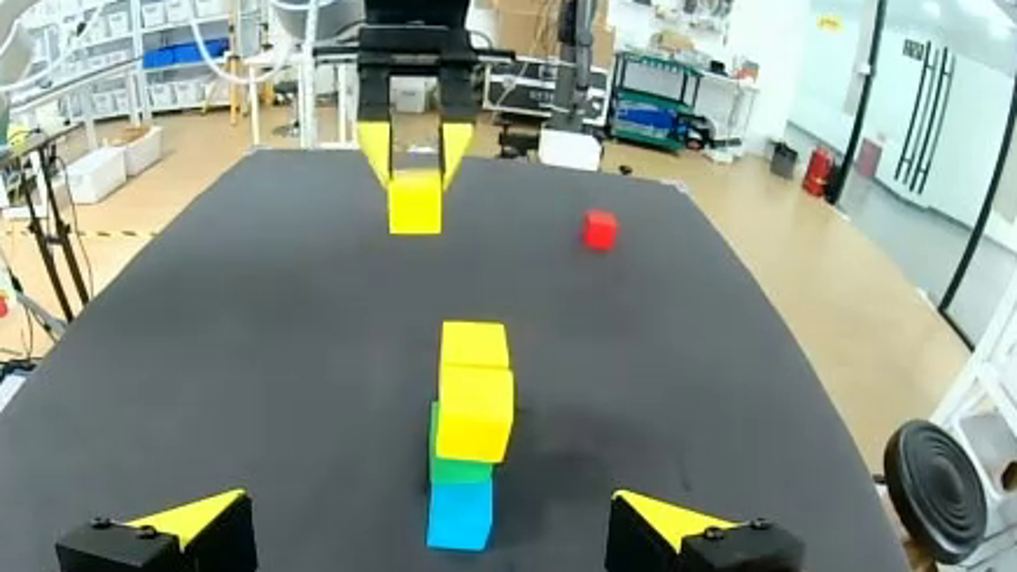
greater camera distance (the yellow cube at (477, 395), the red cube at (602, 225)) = The red cube
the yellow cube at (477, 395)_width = 1.2 inches
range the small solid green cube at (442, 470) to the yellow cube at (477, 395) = 2.1 inches
